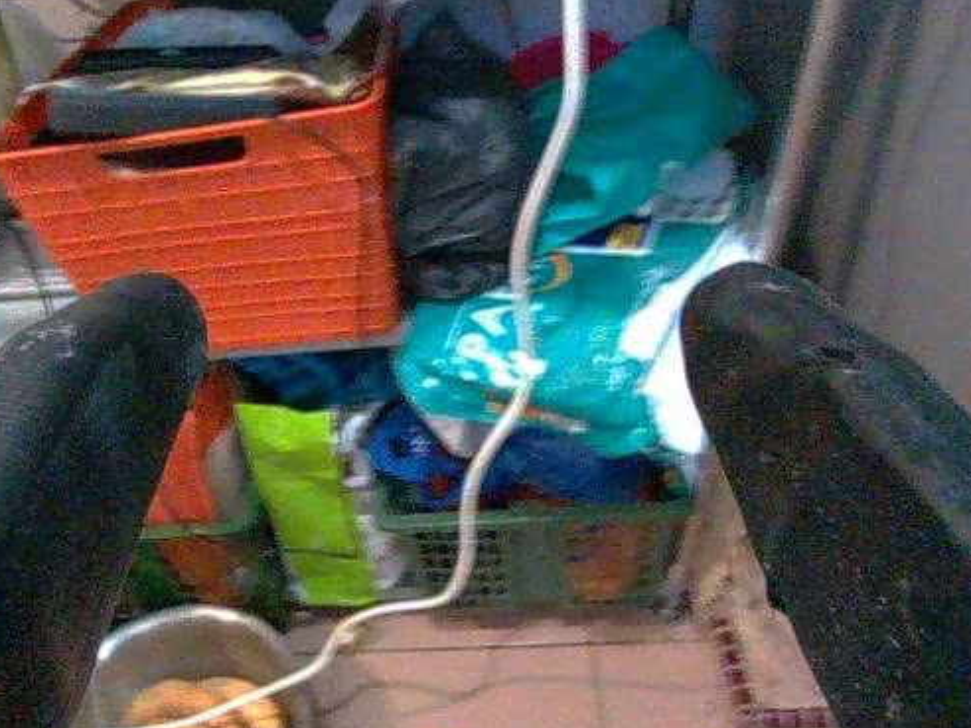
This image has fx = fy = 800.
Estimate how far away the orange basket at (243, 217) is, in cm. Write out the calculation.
True size: about 26.4 cm
Endpoints: (37, 230), (388, 208)
Apparent size = sqrt((388 - 37)^2 + (230 - 208)^2) = 352 px
Distance from the camera = focal length * true size / apparent size = 800 * 26.4 / 352 = 60.0 cm
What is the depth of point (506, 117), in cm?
58.5
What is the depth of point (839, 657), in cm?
7.1
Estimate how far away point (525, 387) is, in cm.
54.8
